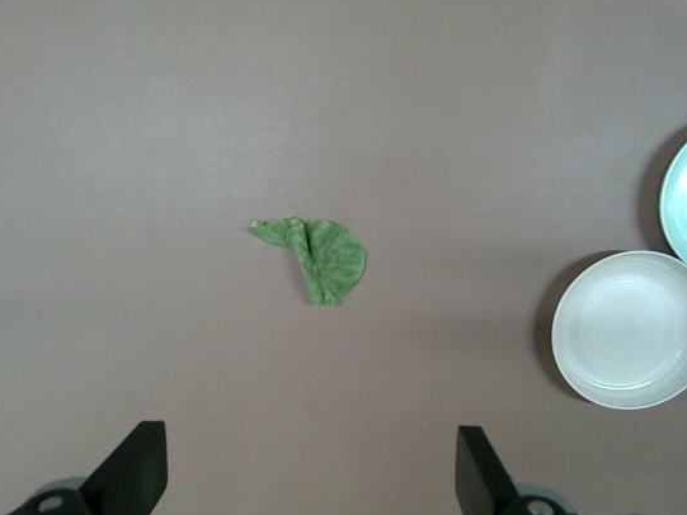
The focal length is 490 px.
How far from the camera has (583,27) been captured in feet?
1.881

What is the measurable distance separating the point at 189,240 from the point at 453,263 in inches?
13.01

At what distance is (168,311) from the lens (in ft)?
2.060

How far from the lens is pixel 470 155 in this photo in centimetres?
59.5

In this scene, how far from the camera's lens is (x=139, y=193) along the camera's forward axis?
2.001ft

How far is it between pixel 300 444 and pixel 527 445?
0.977 ft

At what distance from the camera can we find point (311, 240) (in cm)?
60.4

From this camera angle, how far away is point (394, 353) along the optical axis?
24.68 inches

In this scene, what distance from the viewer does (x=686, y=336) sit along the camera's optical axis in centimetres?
60.1

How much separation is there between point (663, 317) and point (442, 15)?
455 millimetres

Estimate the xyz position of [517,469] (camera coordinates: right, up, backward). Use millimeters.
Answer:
(229, -280, -641)

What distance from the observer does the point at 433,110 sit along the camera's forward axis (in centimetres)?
58.9

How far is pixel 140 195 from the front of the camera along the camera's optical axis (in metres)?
0.610

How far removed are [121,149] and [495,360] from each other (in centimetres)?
53.8

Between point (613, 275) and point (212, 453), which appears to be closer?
point (613, 275)

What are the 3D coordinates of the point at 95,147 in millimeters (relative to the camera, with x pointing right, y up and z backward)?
(-305, 135, -604)

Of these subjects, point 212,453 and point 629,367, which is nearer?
point 629,367

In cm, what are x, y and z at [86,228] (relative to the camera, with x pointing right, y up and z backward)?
(-32.3, 3.6, -61.7)

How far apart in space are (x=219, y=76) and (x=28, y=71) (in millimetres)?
233

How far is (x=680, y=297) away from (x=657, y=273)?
0.139ft
